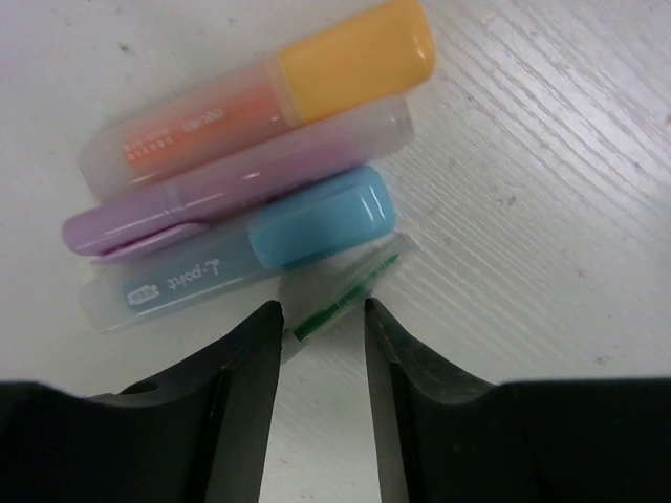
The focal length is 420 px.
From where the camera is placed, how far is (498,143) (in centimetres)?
12.9

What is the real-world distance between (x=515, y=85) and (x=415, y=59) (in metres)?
0.035

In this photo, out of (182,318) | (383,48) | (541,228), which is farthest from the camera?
(182,318)

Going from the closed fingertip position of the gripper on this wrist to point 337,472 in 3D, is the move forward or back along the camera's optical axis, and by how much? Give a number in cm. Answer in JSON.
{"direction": "forward", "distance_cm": 2.2}

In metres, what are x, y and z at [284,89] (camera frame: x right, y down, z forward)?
(-0.015, -0.047, 0.118)

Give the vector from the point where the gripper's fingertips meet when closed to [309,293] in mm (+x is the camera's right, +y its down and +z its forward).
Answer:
(-5, -5, 1)

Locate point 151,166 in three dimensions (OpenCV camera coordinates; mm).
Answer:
(-58, -28, 129)

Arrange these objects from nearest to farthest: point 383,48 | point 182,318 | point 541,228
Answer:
point 383,48 < point 541,228 < point 182,318

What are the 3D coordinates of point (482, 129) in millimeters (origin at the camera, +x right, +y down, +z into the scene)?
(45, -39, 128)

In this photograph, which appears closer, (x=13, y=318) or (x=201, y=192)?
(x=201, y=192)

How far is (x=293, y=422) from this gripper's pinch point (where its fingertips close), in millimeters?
53

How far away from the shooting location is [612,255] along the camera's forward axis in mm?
134

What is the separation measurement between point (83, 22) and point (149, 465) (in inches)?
5.58

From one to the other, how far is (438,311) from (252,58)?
104 mm

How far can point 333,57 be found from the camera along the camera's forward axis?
11.4 cm

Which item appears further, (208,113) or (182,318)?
(182,318)

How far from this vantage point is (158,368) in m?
0.166

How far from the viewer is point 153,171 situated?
13.0 cm

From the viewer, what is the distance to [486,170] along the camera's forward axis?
0.131 m

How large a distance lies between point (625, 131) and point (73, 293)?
7.89 inches

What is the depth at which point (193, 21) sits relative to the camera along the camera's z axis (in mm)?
128

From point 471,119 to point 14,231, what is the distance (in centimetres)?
17.0

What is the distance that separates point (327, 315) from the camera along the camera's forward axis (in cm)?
15.1

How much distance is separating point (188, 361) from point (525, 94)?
120 millimetres

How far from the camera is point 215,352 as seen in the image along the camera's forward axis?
0.094 meters

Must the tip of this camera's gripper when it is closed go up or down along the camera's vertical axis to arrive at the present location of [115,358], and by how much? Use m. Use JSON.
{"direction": "down", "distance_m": 0.023}

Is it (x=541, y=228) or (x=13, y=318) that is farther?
(x=13, y=318)
